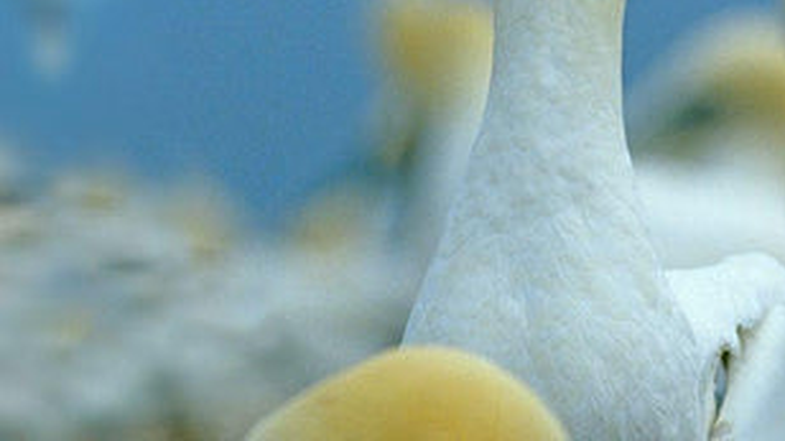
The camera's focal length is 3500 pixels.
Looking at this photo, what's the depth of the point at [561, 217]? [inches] 64.3 inches
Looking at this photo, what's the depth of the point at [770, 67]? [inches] 87.9 inches
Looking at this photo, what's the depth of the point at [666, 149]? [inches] 88.7 inches
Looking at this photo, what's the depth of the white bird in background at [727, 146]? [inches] 88.5 inches
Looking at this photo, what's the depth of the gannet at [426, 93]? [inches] 85.3 inches
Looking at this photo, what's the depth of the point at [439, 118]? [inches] 84.6 inches
